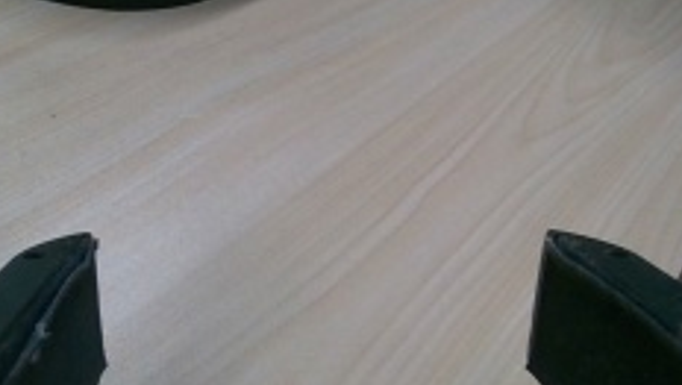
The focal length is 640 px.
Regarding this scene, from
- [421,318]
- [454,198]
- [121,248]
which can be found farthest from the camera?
[454,198]

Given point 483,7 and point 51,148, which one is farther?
point 483,7

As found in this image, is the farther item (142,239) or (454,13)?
(454,13)

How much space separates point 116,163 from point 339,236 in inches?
2.61

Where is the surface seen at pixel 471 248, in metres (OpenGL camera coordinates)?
(0.040, -0.018, -0.205)

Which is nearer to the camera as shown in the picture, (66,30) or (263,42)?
(66,30)

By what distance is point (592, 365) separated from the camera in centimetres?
8.8

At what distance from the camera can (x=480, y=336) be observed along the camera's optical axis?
0.186 meters

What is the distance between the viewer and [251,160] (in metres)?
0.188

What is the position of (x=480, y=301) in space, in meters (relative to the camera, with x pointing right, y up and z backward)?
(0.040, -0.032, -0.194)

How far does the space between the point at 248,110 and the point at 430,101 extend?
7.2 centimetres

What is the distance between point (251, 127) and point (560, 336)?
123 millimetres

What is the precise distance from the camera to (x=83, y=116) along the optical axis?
0.172 meters

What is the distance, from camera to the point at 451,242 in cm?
20.2

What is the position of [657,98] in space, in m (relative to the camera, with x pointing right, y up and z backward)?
(0.137, 0.041, -0.304)

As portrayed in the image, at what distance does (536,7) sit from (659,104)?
2.69 inches

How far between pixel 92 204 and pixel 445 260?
104 millimetres

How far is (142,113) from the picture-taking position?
0.181 meters

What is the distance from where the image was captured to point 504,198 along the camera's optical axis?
8.83 inches

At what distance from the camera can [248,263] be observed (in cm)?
16.7

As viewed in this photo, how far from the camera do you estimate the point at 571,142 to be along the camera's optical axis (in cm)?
25.8

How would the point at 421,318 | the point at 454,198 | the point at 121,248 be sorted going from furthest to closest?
1. the point at 454,198
2. the point at 421,318
3. the point at 121,248

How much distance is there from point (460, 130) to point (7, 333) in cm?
19.0
